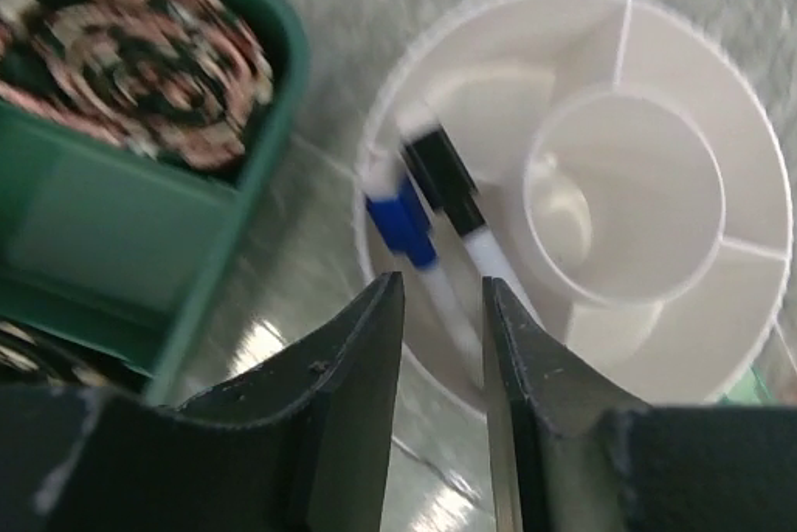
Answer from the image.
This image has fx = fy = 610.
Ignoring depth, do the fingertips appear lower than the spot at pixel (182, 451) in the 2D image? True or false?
False

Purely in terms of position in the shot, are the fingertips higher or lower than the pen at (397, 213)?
Lower

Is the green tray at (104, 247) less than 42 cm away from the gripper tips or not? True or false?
True

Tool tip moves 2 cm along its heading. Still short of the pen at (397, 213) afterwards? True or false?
True

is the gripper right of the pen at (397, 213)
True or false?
True

